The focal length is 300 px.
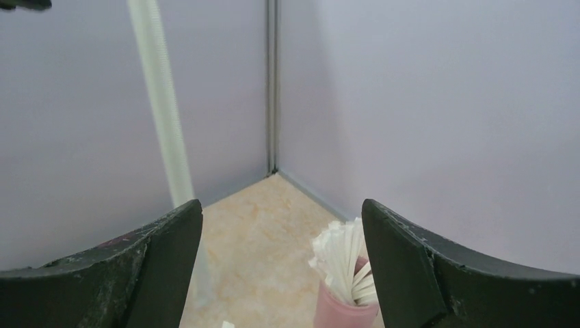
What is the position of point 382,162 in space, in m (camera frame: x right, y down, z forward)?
(0.213, -0.009, 0.681)

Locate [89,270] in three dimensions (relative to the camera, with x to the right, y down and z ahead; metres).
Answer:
(-0.046, 0.024, 0.066)

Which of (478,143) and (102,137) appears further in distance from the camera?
(102,137)

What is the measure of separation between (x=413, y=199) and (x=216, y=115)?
1.746 feet

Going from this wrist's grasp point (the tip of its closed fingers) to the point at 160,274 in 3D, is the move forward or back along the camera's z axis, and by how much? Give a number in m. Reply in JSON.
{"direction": "back", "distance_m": 0.051}

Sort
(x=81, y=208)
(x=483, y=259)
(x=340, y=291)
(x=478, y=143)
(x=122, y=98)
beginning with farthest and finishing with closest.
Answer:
(x=81, y=208), (x=122, y=98), (x=478, y=143), (x=340, y=291), (x=483, y=259)

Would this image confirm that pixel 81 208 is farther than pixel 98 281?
Yes

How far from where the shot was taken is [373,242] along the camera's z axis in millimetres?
131

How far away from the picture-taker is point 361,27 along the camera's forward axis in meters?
0.603

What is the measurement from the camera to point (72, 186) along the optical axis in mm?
629

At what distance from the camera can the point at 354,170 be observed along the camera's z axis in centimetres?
75.8

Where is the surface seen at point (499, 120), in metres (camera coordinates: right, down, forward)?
(0.340, -0.074, 0.475)

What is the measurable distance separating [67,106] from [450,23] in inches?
27.65

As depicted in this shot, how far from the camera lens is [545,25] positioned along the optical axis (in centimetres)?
39.8

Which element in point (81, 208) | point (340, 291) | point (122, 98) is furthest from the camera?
point (81, 208)

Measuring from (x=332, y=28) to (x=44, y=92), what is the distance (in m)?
0.578

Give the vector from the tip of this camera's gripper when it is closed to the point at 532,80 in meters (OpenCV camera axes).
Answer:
(0.358, -0.145, 0.277)

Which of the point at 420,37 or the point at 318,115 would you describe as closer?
the point at 420,37

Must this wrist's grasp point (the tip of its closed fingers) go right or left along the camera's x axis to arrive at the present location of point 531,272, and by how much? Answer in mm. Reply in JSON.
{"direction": "right", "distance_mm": 60}

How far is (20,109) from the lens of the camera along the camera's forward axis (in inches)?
20.16

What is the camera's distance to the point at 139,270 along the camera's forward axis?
0.277 ft

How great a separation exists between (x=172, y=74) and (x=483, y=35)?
601mm

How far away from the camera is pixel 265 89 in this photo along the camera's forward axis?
2.808 feet

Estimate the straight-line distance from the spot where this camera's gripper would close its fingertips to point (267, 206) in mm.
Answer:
710

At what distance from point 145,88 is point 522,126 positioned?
0.707 m

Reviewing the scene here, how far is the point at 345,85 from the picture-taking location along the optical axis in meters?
0.685

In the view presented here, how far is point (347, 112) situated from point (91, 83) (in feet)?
1.776
